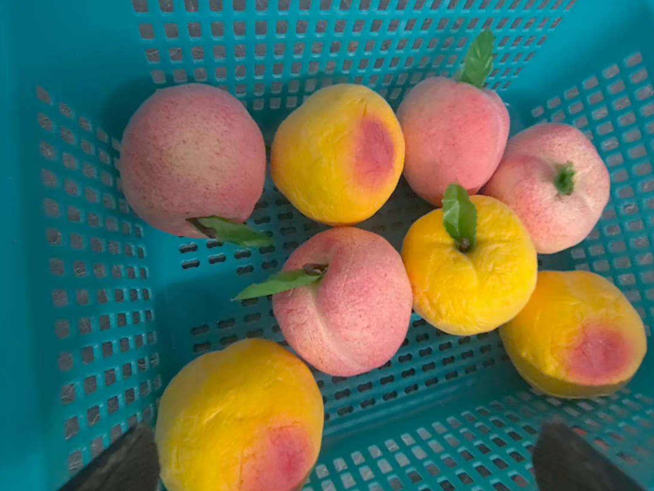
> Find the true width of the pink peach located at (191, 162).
Looks like 6.6 cm.
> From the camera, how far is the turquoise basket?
Estimated at 17.0 cm.
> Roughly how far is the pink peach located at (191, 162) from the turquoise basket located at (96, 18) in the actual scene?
Estimated: 6.8 cm.
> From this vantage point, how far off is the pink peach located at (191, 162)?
Maybe 17.7 cm.
